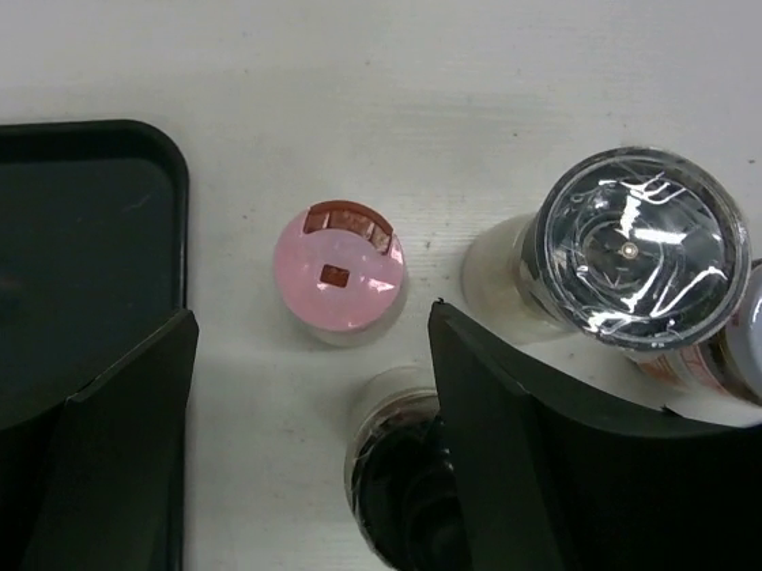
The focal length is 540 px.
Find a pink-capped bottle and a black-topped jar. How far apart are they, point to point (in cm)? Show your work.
Pink-capped bottle: at (340, 258), depth: about 18.8 cm
Black-topped jar: at (630, 258), depth: about 15.9 cm
Offset in the image plane: about 8.6 cm
Depth offset = 18.8 - 15.9 = 2.9 cm
Distance = sqrt(offset in the image plane^2 + depth offset^2) = sqrt(8.6^2 + 2.9^2) = 9.1 cm
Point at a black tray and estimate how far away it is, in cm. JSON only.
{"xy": [59, 220], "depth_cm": 30.9}
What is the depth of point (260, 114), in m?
0.310
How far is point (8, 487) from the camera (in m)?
0.064
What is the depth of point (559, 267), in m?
0.160
